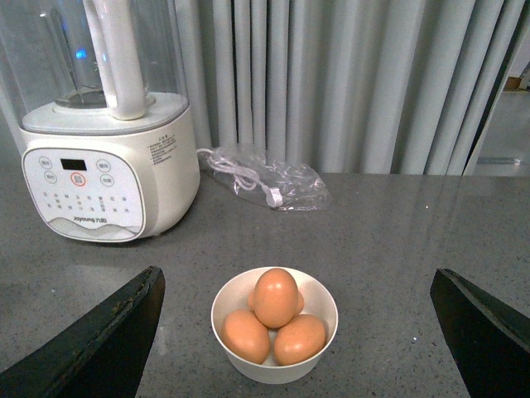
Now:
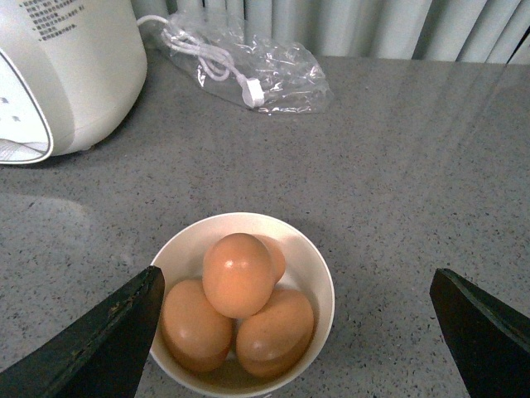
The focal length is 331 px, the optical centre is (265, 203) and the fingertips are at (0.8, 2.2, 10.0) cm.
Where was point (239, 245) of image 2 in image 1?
[277, 275]
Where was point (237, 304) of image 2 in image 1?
[274, 314]
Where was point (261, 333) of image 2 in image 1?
[290, 335]
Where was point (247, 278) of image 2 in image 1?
[281, 296]
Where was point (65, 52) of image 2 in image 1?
[163, 171]
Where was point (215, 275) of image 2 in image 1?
[260, 297]
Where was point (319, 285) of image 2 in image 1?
[328, 314]
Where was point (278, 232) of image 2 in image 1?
[299, 279]
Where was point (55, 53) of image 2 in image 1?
[158, 172]
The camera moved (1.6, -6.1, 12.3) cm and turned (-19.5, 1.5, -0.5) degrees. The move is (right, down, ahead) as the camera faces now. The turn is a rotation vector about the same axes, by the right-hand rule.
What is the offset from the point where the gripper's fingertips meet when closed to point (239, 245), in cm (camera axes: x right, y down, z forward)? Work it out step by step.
In image 1: (277, 275)
Lens distortion: small
With the camera's turn undone = (277, 275) rotated by (19.5, -1.5, 0.5) degrees = (268, 161)
Parallax in y = 161 - 245 = -84 px
Pixels from centre = 161 - 203 = -42 px
Depth = (focal length * move down - pixels from centre * move ahead) / parallax = (331 * (-6.1) - (-42) * 12.3) / (-84) = (-2019.1 - (-516.6)) / (-84) = -1502.5 / (-84) = 17.9 cm
Right of the camera = (x - centre x) * depth / focal length = (239 - 265) * 17.9 / 331 = -1.4 cm
Down from the camera = (y - centre y) * depth / focal length = (245 - 203) * 17.9 / 331 = 2.3 cm
Offset = (right, down, depth) - fingertips = (-1.4, 2.3, 17.9) - (0.8, 2.2, 10.0) = (-2.2, 0.1, 7.9) cm
Between the fingers? no
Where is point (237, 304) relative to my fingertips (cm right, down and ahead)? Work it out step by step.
In image 1: (274, 314)
Lens distortion: small
With the camera's turn undone = (274, 314) rotated by (19.5, -1.5, 0.5) degrees = (265, 197)
Parallax in y = 197 - 304 = -107 px
Pixels from centre = 197 - 203 = -6 px
Depth = (focal length * move down - pixels from centre * move ahead) / parallax = (331 * (-6.1) - (-6) * 12.3) / (-107) = (-2019.1 - (-73.8)) / (-107) = -1945.3 / (-107) = 18.2 cm
Right of the camera = (x - centre x) * depth / focal length = (237 - 265) * 18.2 / 331 = -1.5 cm
Down from the camera = (y - centre y) * depth / focal length = (304 - 203) * 18.2 / 331 = 5.6 cm
Offset = (right, down, depth) - fingertips = (-1.5, 5.6, 18.2) - (0.8, 2.2, 10.0) = (-2.3, 3.4, 8.2) cm
Between the fingers? no
